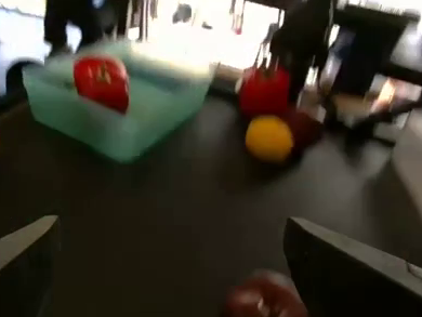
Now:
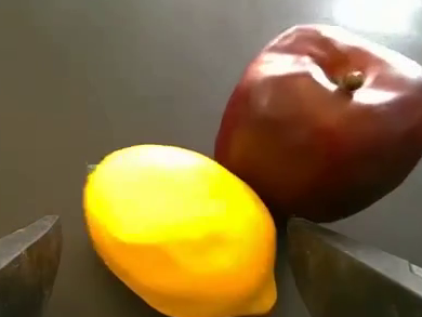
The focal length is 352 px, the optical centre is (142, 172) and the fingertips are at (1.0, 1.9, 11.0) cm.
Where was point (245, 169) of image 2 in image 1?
out of view
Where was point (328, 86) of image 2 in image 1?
[263, 314]
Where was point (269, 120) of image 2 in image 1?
out of view
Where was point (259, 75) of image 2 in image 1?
[238, 302]
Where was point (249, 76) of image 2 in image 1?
[233, 301]
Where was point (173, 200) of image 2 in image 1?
out of view
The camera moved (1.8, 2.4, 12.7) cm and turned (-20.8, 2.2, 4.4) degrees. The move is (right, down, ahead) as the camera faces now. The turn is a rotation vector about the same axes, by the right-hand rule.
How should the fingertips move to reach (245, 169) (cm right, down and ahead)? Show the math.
Match in image 1: out of view, so can't triangulate
Depth by eye ~ 11.7 cm
Right of the camera = (x - centre x) * depth / focal length = (245 - 142) * 11.7 / 352 = 3.4 cm
Down from the camera = (y - centre y) * depth / focal length = (169 - 172) * 11.7 / 352 = -0.1 cm
Offset = (right, down, depth) - fingertips = (3.4, -0.1, 11.7) - (1.0, 1.9, 11.0) = (2.4, -2.0, 0.7) cm
If I closed now, would that point be between the fingertips? maybe
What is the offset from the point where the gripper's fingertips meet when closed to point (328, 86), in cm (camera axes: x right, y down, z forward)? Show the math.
Match in image 1: (263, 314)
Lens distortion: small
With the camera's turn undone = (263, 314) rotated by (20.8, -2.2, -4.4) degrees = (245, 170)
Parallax in y = 170 - 86 = 84 px
Pixels from centre = 170 - 172 = -2 px
Depth = (focal length * move down - pixels from centre * move ahead) / parallax = (352 * 2.4 - (-2) * 12.7) / 84 = (844.8 - (-25.4)) / 84 = 870.2 / 84 = 10.4 cm
Right of the camera = (x - centre x) * depth / focal length = (328 - 142) * 10.4 / 352 = 5.5 cm
Down from the camera = (y - centre y) * depth / focal length = (86 - 172) * 10.4 / 352 = -2.5 cm
Offset = (right, down, depth) - fingertips = (5.5, -2.5, 10.4) - (1.0, 1.9, 11.0) = (4.5, -4.4, -0.6) cm
If I closed now, would that point be between the fingertips? no
